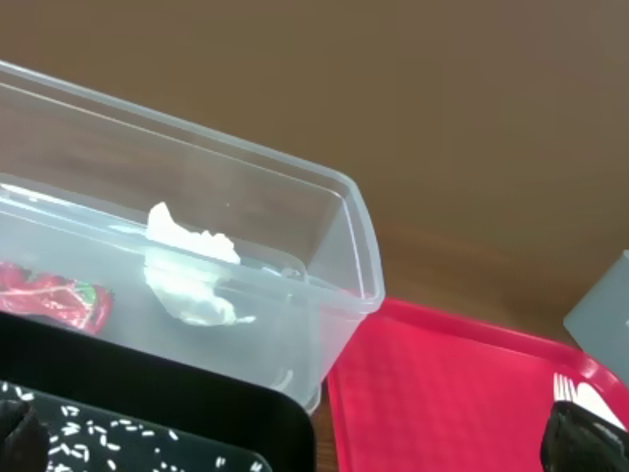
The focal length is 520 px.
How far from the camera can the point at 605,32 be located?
0.561m

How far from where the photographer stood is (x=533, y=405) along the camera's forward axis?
1.404ft

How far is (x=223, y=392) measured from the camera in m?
0.278

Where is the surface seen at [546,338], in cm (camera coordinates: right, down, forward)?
(24.1, 10.7, 54.6)

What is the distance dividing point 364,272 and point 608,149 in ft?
1.527

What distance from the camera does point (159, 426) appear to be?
0.283 meters

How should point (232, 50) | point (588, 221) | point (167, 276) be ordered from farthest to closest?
point (588, 221)
point (232, 50)
point (167, 276)

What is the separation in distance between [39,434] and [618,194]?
27.98 inches

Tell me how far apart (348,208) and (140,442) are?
213 millimetres

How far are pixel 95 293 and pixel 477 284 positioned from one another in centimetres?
44.2

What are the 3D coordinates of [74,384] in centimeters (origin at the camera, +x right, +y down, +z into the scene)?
(-13.0, 8.0, 27.4)

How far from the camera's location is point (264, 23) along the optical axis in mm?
538

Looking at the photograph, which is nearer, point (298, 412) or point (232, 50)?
point (298, 412)

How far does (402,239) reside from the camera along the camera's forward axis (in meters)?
0.635

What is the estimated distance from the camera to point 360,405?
1.174ft

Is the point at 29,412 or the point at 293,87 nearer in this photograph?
the point at 29,412

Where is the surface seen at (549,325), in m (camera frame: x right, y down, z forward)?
(0.258, 0.098, 0.575)

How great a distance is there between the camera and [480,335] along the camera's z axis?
0.487 meters

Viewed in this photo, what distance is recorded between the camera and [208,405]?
0.919 ft

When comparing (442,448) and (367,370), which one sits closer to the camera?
(442,448)

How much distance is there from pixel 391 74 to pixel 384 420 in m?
0.372

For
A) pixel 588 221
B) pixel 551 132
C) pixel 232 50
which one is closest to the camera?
pixel 232 50

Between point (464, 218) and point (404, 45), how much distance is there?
22.7 centimetres
